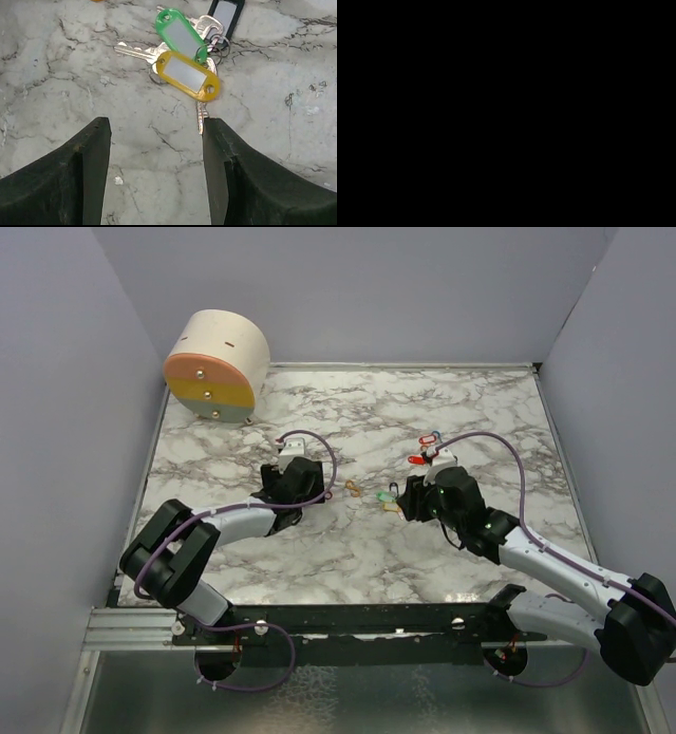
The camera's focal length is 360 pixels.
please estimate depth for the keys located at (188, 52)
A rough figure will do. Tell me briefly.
Depth: 25 cm.

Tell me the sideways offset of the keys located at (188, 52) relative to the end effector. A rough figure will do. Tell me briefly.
From here, 2 cm to the right.

